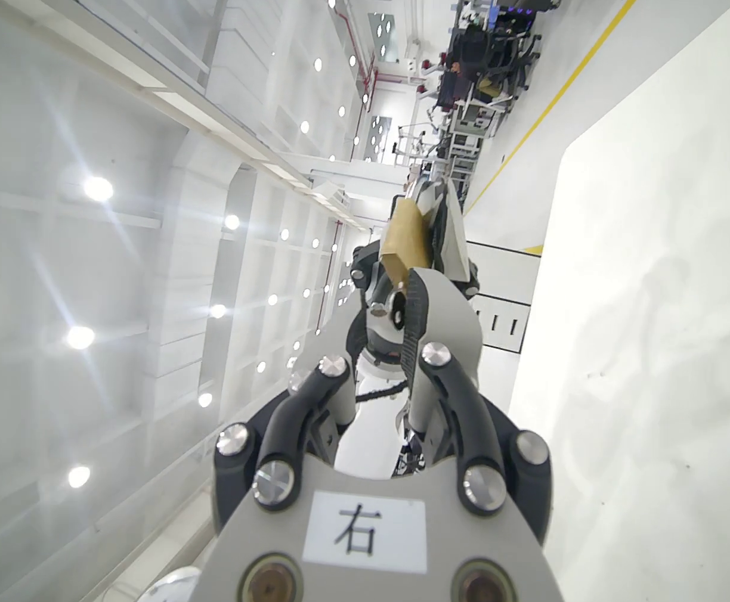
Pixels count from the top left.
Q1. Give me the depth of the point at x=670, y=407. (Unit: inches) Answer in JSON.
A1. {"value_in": 8.5}

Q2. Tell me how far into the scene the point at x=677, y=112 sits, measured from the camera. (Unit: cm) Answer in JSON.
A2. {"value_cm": 23.7}

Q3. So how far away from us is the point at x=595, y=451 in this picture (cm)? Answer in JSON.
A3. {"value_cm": 29.6}

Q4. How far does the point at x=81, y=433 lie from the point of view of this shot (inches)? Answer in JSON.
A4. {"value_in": 119.0}

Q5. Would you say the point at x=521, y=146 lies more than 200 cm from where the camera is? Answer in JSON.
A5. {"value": true}

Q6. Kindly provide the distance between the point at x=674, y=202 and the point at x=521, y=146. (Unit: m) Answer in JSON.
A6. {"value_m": 3.835}

